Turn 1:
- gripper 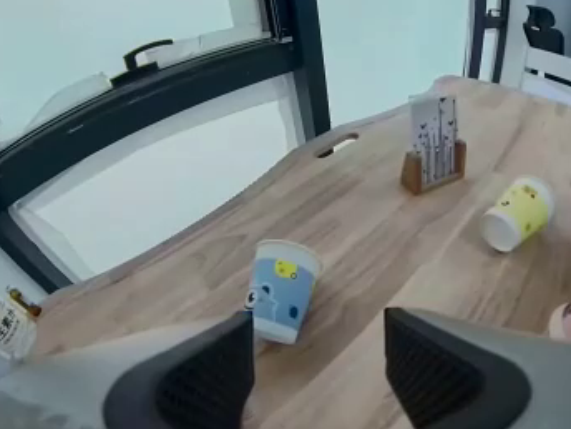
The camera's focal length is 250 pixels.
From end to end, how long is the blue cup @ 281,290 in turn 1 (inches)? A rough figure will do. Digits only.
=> 3
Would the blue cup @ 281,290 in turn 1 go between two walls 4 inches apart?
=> Yes.
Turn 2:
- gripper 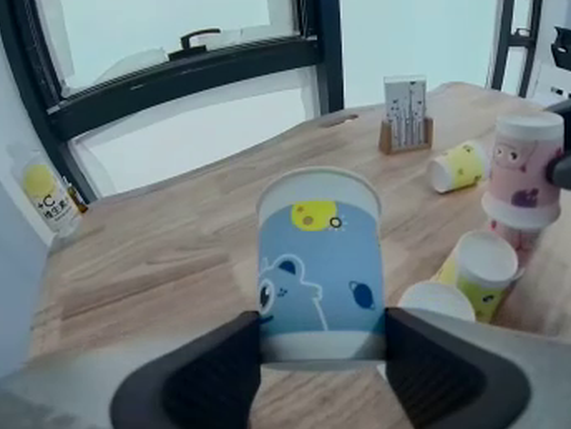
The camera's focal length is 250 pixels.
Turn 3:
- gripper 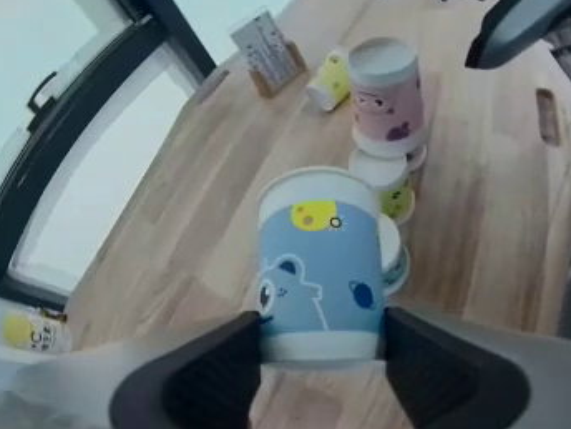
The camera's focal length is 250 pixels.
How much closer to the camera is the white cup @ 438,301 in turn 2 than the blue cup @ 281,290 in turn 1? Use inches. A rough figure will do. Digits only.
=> 2
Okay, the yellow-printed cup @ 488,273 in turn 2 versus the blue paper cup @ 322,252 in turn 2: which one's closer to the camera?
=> blue paper cup
